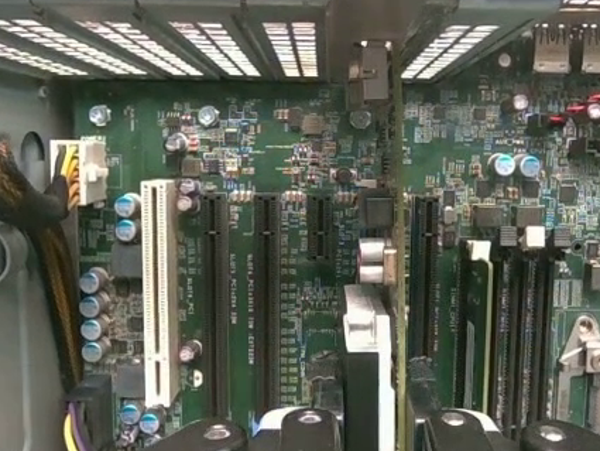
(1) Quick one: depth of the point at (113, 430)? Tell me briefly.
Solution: The depth of the point at (113, 430) is 22.7 cm.
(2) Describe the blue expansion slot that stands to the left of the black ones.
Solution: The slot to the left of the black ones is white, not blue.
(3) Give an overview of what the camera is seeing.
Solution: The view shows the inside of a computer, with a green circuit board carrying slots, capacitors and connectors. A bundle of cables runs down the left side, and a metal panel with ventilation openings spans the top. Black gripper parts with screws show along the bottom edge.
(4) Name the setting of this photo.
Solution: Inside an open computer case
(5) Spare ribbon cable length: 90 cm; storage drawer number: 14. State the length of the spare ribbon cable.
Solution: 90 cm
